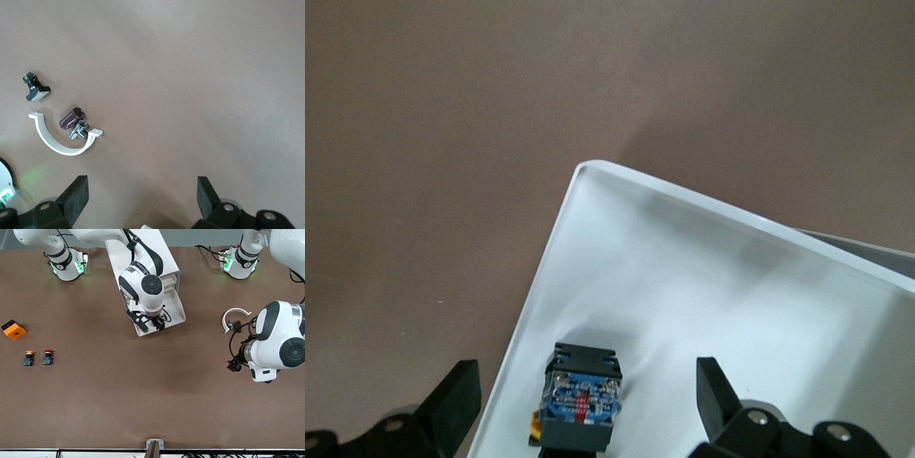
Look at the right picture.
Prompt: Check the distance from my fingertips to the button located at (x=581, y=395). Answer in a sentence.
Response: The gap from the gripper tips to the button located at (x=581, y=395) is around 1.6cm.

